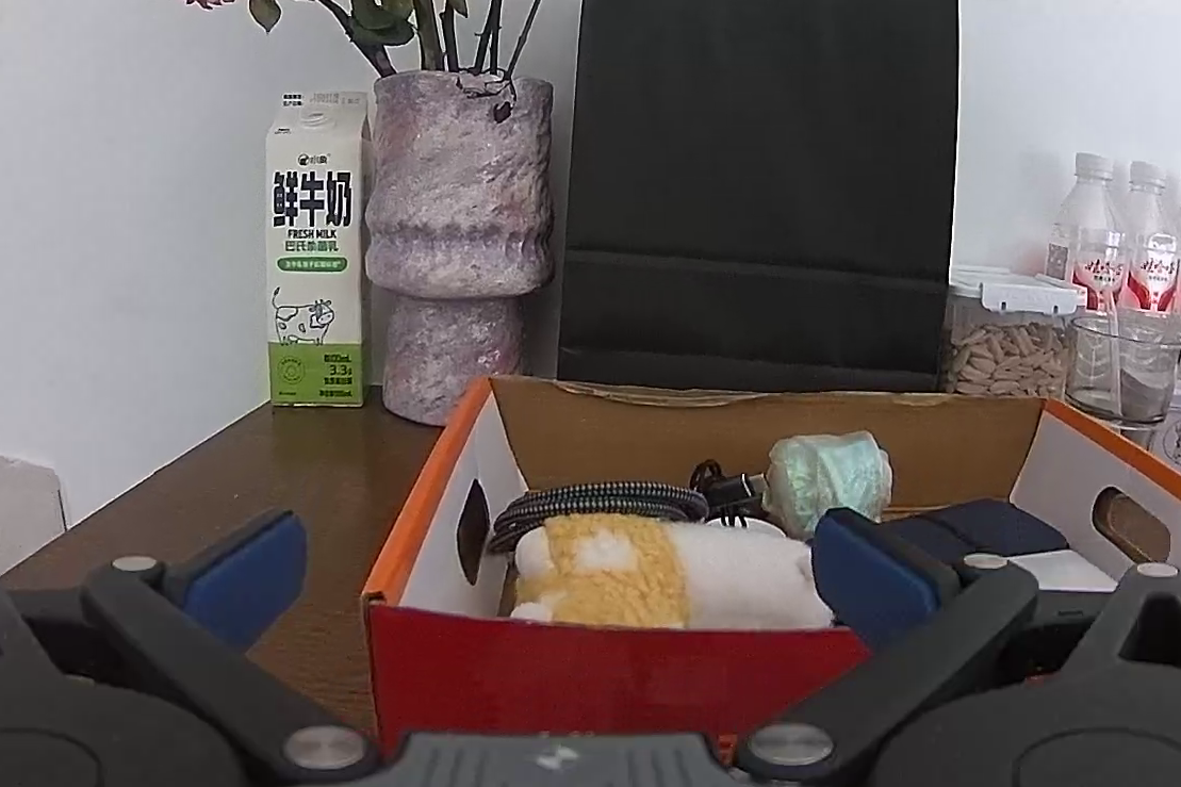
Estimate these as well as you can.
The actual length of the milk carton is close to twenty-three centimetres.
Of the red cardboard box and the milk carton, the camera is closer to the red cardboard box.
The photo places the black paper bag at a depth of forty-nine centimetres.
